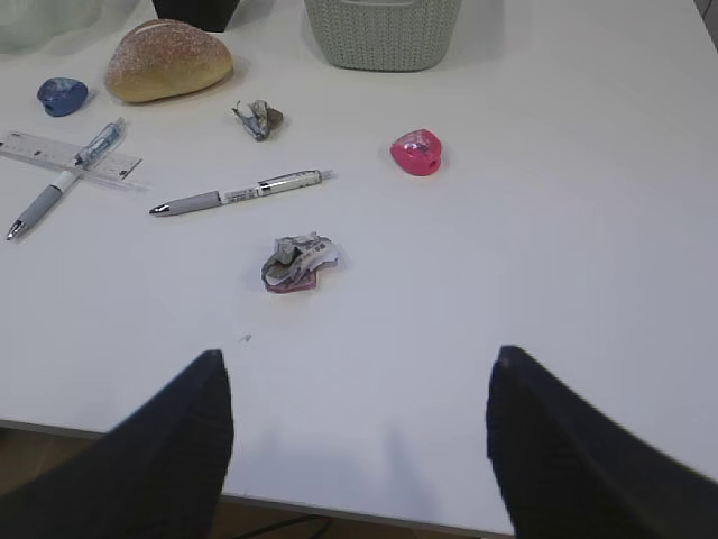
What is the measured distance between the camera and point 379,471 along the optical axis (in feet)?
1.04

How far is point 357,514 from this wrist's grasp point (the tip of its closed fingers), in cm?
22.1

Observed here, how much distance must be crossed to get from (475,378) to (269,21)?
46.4 centimetres

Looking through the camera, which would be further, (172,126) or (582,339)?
(172,126)

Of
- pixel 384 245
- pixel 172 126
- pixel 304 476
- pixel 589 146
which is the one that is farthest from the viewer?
pixel 172 126

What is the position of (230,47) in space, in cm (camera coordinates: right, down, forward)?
(-13.9, -21.4, 58.9)

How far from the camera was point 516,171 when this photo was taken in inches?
18.10

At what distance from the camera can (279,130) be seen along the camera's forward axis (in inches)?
19.78

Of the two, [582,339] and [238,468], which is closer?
[238,468]

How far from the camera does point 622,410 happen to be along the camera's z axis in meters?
0.33

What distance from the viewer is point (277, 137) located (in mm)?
497

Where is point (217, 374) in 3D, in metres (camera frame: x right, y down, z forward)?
(-0.028, 0.024, 0.106)

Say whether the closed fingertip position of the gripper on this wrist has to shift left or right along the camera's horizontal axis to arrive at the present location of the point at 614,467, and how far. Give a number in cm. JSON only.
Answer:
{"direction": "right", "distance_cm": 3.5}

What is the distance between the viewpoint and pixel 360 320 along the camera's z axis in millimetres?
378

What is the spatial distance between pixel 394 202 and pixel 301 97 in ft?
0.54

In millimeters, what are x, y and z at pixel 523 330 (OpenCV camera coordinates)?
(108, 55, 368)

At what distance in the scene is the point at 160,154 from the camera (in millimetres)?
489

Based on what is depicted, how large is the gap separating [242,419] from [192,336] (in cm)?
7.2

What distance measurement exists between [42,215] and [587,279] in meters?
0.42

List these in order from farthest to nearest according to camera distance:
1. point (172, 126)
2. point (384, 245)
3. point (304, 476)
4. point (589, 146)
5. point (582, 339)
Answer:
point (172, 126) > point (589, 146) > point (384, 245) > point (582, 339) > point (304, 476)

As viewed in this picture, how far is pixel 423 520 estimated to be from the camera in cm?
30.1

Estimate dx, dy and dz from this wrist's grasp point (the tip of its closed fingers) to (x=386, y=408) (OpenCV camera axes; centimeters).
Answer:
(1.7, 7.3, 21.9)

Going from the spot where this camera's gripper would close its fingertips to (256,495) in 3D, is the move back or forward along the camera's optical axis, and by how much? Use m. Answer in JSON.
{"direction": "forward", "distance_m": 0.191}

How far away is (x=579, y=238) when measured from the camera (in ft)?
1.36

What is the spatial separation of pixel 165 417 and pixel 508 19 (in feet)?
2.00

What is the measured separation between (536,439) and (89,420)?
328 millimetres

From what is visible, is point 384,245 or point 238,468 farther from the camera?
point 384,245
